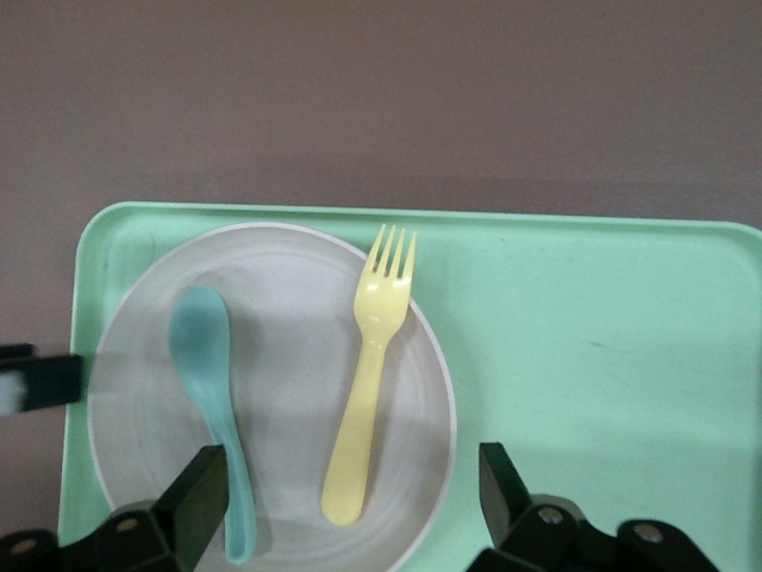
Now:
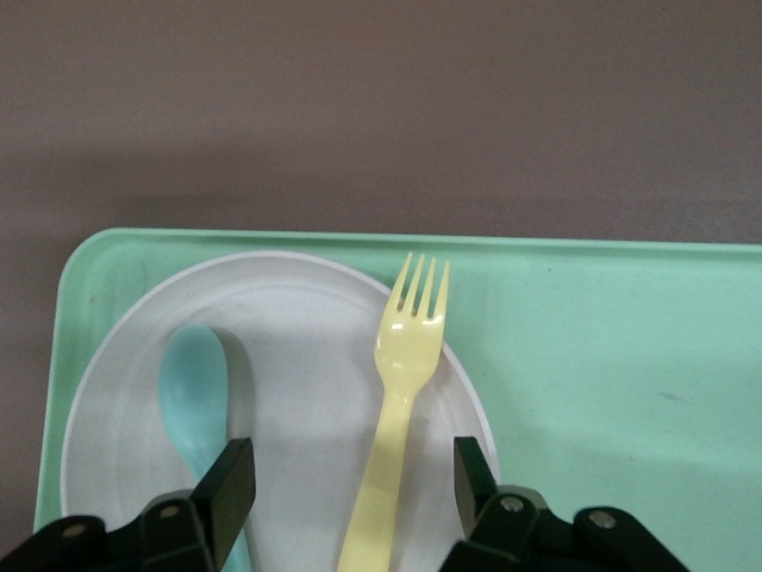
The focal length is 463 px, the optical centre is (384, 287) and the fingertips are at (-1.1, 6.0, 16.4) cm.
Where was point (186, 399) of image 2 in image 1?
[194, 351]
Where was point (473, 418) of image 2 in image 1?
[435, 363]
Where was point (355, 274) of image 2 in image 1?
[338, 242]
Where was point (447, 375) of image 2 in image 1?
[414, 327]
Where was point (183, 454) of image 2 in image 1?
[193, 396]
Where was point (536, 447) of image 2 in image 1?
[488, 387]
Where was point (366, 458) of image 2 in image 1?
[347, 397]
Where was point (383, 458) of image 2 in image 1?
[361, 397]
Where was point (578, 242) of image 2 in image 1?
[525, 216]
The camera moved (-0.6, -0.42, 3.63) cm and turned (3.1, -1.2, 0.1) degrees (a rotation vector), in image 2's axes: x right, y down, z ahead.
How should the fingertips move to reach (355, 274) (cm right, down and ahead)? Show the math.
Same point in image 1: (338, 242)
Lens distortion: small
Without the rotation = (338, 242) rotated by (-3.1, 1.2, -0.1) degrees = (348, 267)
Shift in x = 348 - 355 = -7 px, too small to triangulate
Depth by eye ~ 19.1 cm
Right of the camera = (x - centre x) * depth / focal length = (355 - 384) * 19.1 / 463 = -1.2 cm
Down from the camera = (y - centre y) * depth / focal length = (274 - 287) * 19.1 / 463 = -0.5 cm
From the fingertips = (right, down, depth) - fingertips = (-1.2, -0.5, 19.1) - (-1.1, 6.0, 16.4) = (-0.1, -6.5, 2.7) cm
Between the fingers? no
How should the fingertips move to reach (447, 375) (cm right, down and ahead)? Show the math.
Same point in image 1: (414, 327)
Lens distortion: small
Without the rotation = (414, 327) rotated by (-3.1, 1.2, -0.1) degrees = (424, 352)
Shift in x = 424 - 447 = -23 px
Pixels from centre = 424 - 384 = 40 px
Depth = (focal length * move right - pixels from centre * move ahead) / shift = (463 * (-0.6) - 40 * 3.63) / (-23) = (-277.8 - 145.2) / (-23) = -423 / (-23) = 18.4 cm
Right of the camera = (x - centre x) * depth / focal length = (447 - 384) * 18.4 / 463 = 2.5 cm
Down from the camera = (y - centre y) * depth / focal length = (375 - 287) * 18.4 / 463 = 3.5 cm
From the fingertips = (right, down, depth) - fingertips = (2.5, 3.5, 18.4) - (-1.1, 6.0, 16.4) = (3.6, -2.5, 2.0) cm
Between the fingers? no
